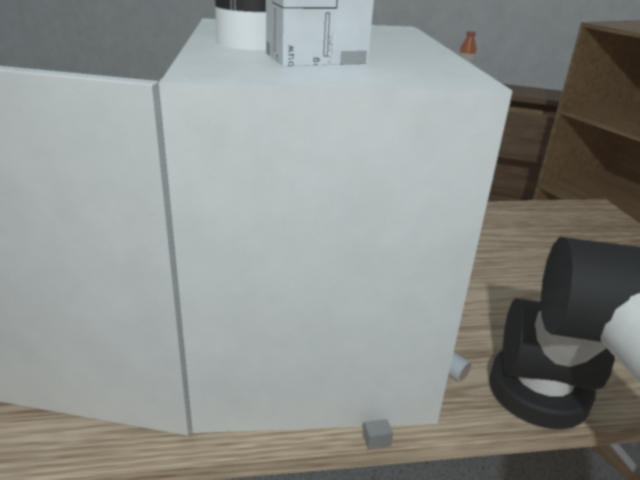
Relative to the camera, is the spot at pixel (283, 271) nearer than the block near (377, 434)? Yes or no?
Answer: yes
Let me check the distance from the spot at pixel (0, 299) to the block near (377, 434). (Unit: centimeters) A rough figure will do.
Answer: 47
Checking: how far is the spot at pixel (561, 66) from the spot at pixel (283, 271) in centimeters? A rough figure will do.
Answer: 272
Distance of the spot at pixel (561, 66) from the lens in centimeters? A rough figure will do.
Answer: 279
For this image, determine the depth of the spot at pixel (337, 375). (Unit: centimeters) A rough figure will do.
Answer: 66
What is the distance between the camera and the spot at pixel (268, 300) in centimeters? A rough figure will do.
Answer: 60
